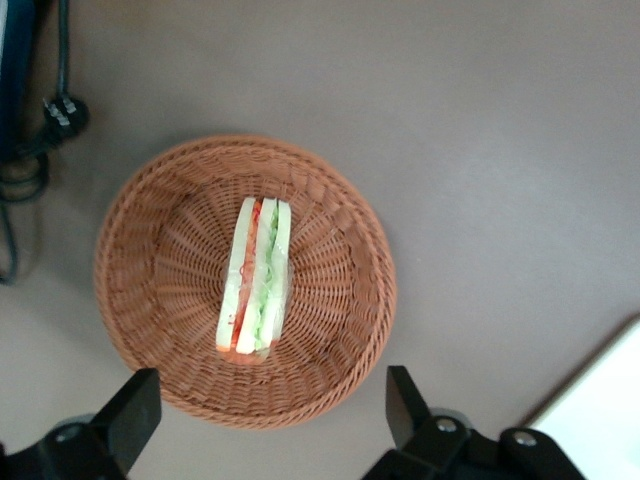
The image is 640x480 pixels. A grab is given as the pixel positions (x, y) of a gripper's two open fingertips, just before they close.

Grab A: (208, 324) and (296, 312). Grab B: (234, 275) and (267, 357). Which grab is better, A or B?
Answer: A

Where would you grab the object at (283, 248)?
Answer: [[215, 294], [287, 322]]

